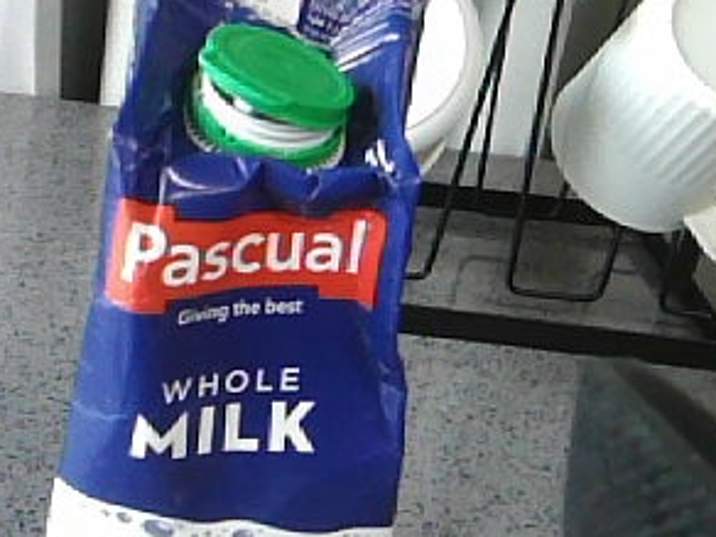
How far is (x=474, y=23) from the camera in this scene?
431 millimetres

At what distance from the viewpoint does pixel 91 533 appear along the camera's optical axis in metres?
0.239

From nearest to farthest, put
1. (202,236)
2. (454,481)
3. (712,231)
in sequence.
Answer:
(202,236), (454,481), (712,231)

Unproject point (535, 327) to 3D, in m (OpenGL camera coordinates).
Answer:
(0.074, -0.024, -0.517)

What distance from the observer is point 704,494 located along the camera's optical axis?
0.092 metres

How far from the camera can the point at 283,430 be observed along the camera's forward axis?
23.4 cm

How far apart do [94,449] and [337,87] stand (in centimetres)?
8.2

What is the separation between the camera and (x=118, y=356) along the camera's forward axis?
0.217 metres

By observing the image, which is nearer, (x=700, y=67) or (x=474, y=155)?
(x=700, y=67)

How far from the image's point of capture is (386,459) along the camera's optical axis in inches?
9.46

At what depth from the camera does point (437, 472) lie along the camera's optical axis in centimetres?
43.9

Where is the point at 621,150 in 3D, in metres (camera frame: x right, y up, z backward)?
(0.104, 0.047, -0.485)

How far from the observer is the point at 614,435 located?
10.8cm

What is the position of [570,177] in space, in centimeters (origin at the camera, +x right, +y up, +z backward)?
(9.0, 3.9, -52.1)

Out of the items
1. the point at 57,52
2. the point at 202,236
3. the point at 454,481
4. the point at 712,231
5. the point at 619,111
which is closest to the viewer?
the point at 202,236

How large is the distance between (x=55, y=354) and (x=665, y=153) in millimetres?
246

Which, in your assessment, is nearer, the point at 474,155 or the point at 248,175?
the point at 248,175

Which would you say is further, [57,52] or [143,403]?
[57,52]

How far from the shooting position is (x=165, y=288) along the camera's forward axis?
212 mm

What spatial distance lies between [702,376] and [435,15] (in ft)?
0.686

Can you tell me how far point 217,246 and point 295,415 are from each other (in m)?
0.040

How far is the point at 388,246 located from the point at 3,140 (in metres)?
0.439

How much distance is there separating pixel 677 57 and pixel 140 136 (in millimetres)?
285
